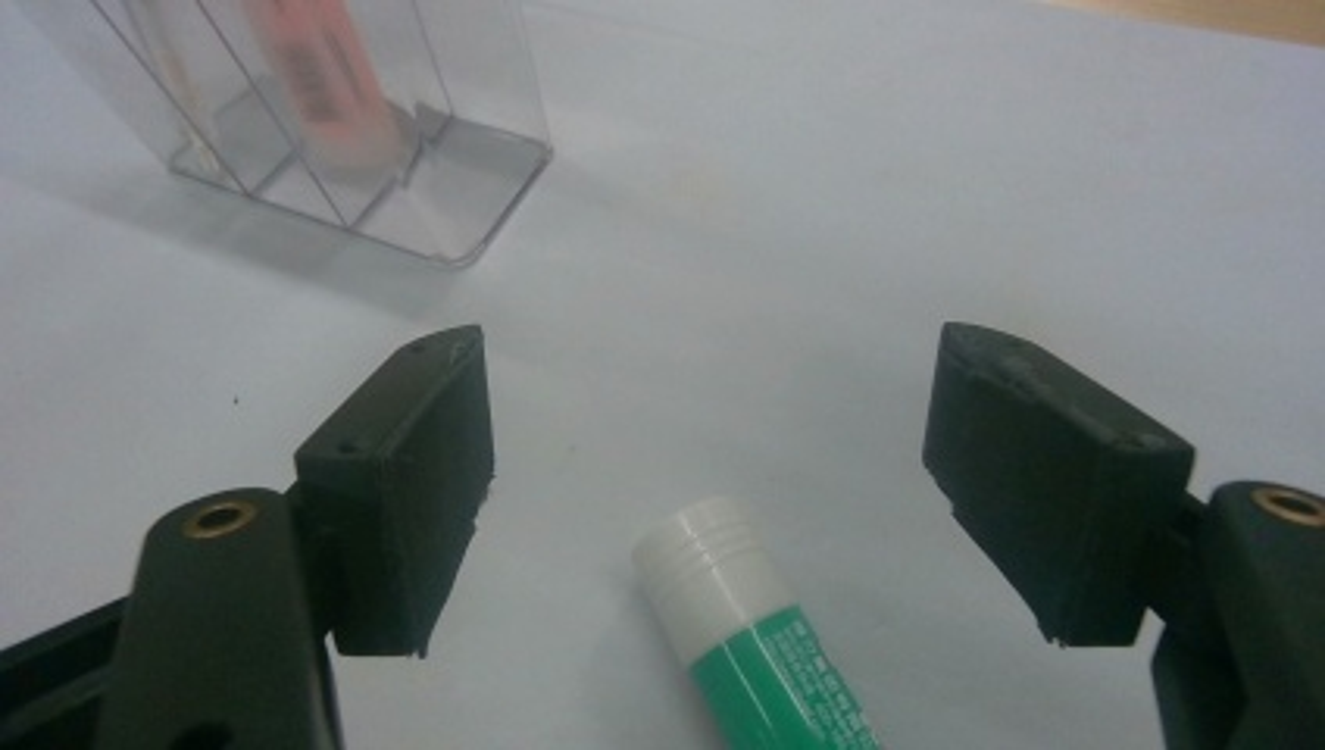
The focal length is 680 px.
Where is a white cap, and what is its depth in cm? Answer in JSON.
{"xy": [710, 567], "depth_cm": 13.2}
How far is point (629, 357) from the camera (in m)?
0.186
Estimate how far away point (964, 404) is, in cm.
8.9
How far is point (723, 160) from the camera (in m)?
0.222
